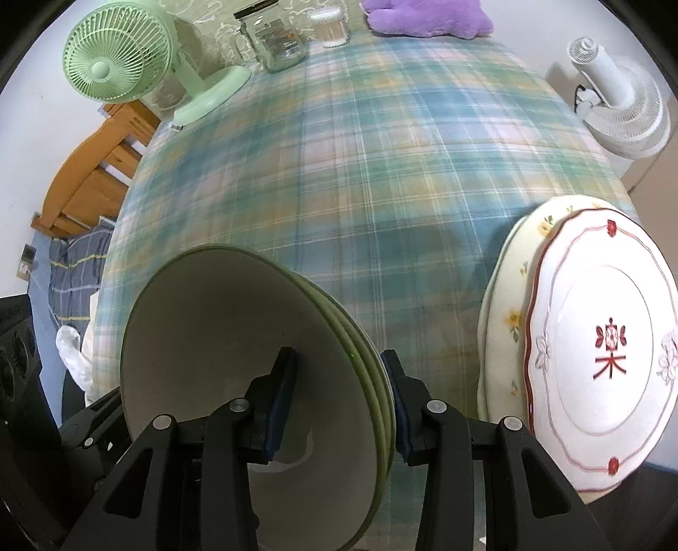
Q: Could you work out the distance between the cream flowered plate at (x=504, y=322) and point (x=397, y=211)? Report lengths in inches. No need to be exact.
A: Approximately 5 inches.
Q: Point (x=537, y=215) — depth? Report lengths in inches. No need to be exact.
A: 5 inches.
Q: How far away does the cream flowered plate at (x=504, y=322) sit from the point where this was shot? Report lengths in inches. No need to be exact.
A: Maybe 4 inches.
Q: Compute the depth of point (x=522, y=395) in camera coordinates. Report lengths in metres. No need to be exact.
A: Looks like 0.10 metres.
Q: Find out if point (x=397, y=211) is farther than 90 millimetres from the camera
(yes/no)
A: yes
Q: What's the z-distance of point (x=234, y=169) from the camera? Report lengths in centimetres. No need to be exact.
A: Around 25 centimetres.
